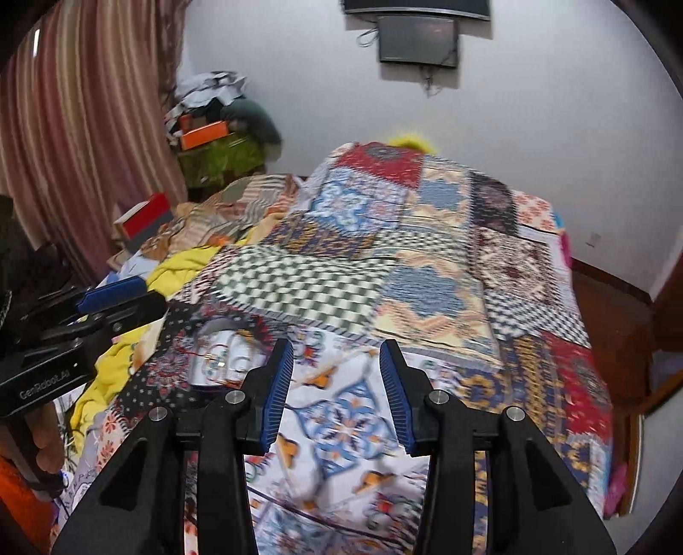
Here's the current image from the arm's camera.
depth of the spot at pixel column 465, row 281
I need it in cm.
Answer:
42.7 cm
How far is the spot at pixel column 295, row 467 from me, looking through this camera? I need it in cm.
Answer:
21.1 cm
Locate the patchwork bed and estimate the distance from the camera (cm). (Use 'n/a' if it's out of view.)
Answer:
column 427, row 273, 41.1 cm
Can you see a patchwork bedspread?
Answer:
yes
